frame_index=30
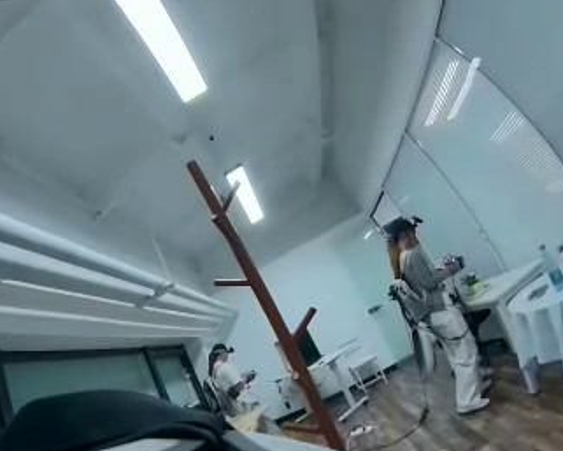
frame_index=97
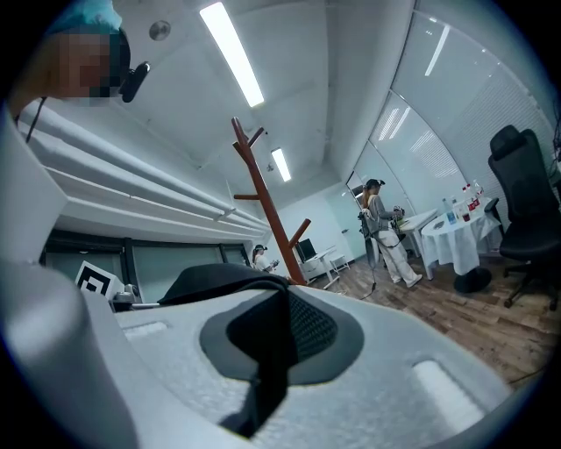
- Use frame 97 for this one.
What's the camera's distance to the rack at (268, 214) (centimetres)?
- Measured from the camera, the rack at (268, 214) is 39 cm away.
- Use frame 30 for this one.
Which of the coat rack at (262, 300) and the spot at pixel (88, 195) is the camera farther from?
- Given the coat rack at (262, 300) and the spot at pixel (88, 195), the farther one from the lens is the spot at pixel (88, 195).
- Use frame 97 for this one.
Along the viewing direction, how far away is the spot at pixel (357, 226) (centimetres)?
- The distance from the camera to the spot at pixel (357, 226) comes out to 409 cm.
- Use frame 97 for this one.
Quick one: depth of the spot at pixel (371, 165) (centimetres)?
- From the lens, the spot at pixel (371, 165) is about 259 cm away.
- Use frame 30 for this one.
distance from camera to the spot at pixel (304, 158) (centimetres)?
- From where the picture was taken, the spot at pixel (304, 158) is about 464 cm away.
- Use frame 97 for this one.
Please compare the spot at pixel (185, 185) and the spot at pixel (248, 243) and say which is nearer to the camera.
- Looking at the spot at pixel (185, 185) and the spot at pixel (248, 243), the camera sits closer to the spot at pixel (185, 185).
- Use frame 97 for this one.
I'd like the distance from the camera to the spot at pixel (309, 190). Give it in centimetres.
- The range from the camera to the spot at pixel (309, 190) is 468 cm.
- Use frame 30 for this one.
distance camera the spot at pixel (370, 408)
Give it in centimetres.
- The distance from the camera to the spot at pixel (370, 408) comes out to 291 cm.
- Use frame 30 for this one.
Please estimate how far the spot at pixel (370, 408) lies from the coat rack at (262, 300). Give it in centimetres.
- distance from the spot at pixel (370, 408) to the coat rack at (262, 300) is roughly 333 cm
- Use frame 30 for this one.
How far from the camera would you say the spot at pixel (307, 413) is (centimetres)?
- The spot at pixel (307, 413) has a depth from the camera of 368 cm.
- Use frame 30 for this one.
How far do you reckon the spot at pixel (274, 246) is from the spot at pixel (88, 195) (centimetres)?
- From the spot at pixel (274, 246) to the spot at pixel (88, 195) it is 338 cm.
